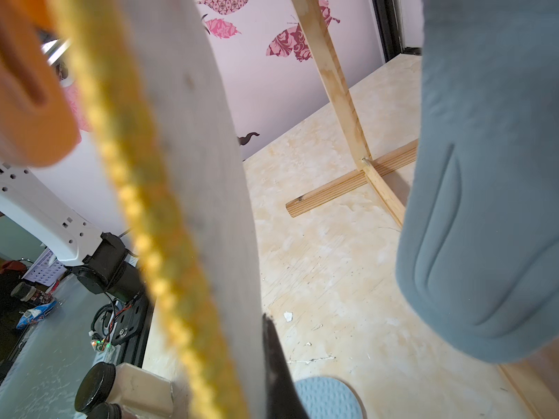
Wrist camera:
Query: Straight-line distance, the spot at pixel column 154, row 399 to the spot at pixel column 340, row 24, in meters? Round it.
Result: Around 0.77 meters.
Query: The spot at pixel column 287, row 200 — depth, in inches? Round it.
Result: Somewhere near 18 inches.
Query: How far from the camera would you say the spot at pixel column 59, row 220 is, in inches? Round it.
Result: I'd say 13 inches.
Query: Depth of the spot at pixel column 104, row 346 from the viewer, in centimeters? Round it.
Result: It's 42 centimeters away.
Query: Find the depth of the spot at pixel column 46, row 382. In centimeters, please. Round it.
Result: The depth is 44 centimeters.
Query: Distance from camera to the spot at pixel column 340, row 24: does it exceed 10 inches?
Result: Yes.
